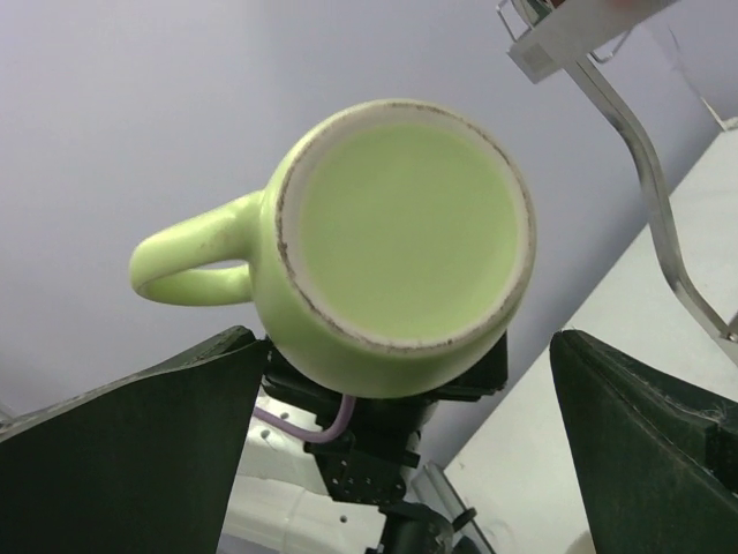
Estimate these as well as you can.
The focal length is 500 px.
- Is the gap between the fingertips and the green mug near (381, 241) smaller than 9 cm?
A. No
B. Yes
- B
